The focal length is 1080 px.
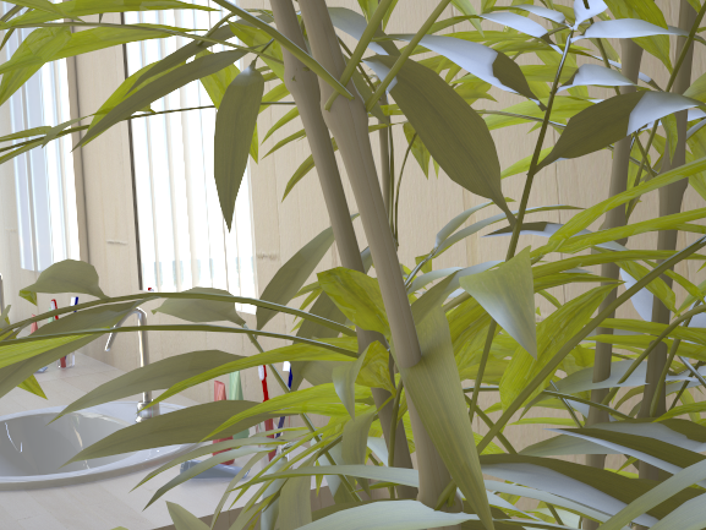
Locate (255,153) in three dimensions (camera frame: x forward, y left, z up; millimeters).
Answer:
(576, 52, 59)

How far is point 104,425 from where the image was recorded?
216cm

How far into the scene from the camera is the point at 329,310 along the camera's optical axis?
1.57 feet

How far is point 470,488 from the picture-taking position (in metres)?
0.24

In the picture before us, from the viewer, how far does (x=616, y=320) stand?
0.44 metres

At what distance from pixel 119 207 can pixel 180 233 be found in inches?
15.1

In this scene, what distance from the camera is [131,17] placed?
2414mm

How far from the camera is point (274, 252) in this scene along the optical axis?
74.0 inches

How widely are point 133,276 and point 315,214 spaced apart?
0.93m

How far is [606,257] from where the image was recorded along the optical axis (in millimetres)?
306

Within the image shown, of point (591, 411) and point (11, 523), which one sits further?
point (11, 523)

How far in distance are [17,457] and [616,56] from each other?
1.74 metres

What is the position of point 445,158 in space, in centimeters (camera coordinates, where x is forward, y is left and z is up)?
(30, -3, 3)

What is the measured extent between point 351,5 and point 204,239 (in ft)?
2.42

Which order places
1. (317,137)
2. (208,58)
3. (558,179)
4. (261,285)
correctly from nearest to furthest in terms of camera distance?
(317,137)
(208,58)
(558,179)
(261,285)

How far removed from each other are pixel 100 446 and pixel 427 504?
232mm

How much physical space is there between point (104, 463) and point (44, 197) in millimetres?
1171

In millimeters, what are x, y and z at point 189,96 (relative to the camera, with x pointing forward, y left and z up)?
(2163, 327, 337)

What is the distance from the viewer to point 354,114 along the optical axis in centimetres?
26

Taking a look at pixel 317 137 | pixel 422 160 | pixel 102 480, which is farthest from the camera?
pixel 102 480

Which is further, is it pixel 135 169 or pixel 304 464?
pixel 135 169

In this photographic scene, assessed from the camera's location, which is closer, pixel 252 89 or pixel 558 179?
pixel 252 89

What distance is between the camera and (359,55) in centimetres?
26
